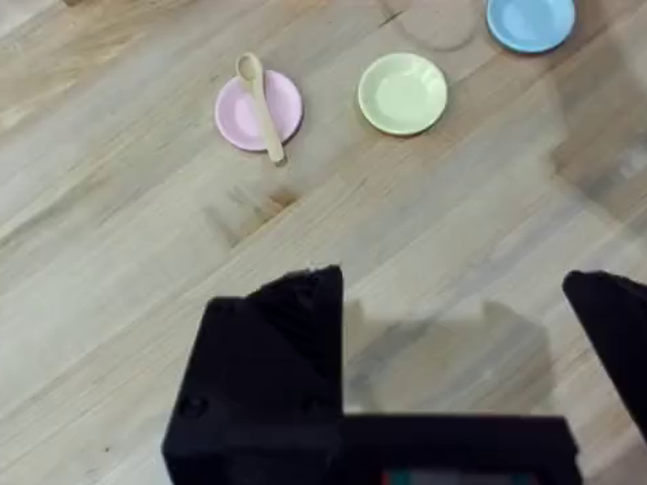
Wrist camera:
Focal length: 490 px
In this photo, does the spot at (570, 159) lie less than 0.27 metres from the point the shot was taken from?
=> no
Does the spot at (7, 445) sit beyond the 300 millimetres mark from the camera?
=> yes
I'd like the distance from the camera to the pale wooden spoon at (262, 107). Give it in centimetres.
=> approximately 45.2 centimetres
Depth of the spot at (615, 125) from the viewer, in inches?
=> approximately 16.7 inches
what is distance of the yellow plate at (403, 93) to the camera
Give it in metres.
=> approximately 0.445 metres
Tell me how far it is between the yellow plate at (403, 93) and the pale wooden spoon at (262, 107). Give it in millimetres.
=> approximately 130 millimetres
